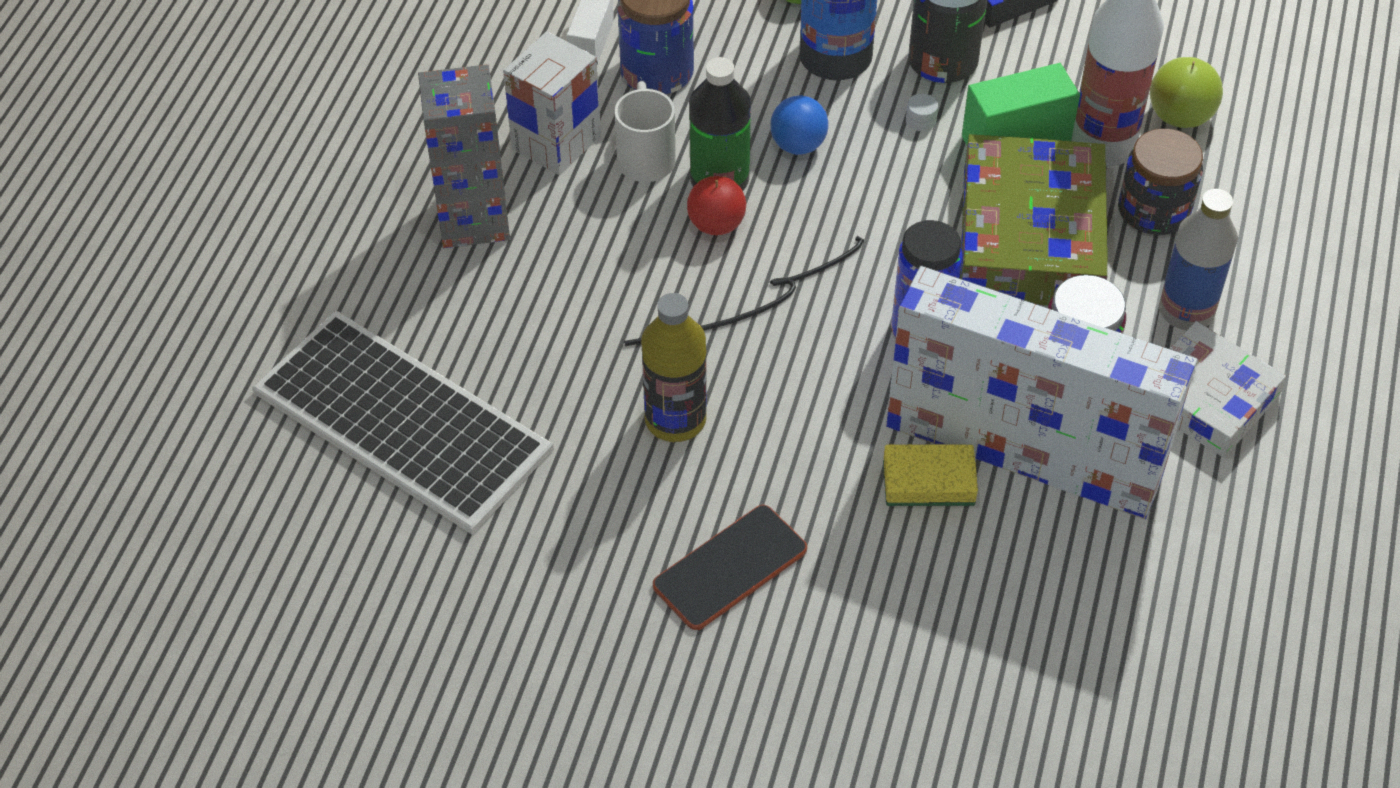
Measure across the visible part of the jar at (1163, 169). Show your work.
True span ~ 11.6 cm
Edge pixels: (1148, 233), (1174, 130)
Span in pixels = sqrt((1174 - 1148)**2 + (233 - 130)**2) = 106 px
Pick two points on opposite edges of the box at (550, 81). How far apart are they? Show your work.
True span ~ 15.9 cm
Edge pixels: (547, 31), (556, 173)
Span in pixels = sqrt((556 - 547)**2 + (173 - 31)**2) = 142 px
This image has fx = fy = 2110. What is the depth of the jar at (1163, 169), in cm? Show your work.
Depth = focal length * true span / span in pixels = 2110 * 11.6 / 106 = 230.9 cm
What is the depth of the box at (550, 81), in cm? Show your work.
Depth = focal length * true span / span in pixels = 2110 * 15.9 / 142 = 236.3 cm
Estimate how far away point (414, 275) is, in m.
2.321
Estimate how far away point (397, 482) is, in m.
2.142
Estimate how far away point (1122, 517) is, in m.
2.124
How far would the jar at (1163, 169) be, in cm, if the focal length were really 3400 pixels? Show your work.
Depth = focal length * true span / span in pixels = 3400 * 11.6 / 106 = 372.1 cm
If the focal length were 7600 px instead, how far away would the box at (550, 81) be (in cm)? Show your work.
Depth = focal length * true span / span in pixels = 7600 * 15.9 / 142 = 851.0 cm
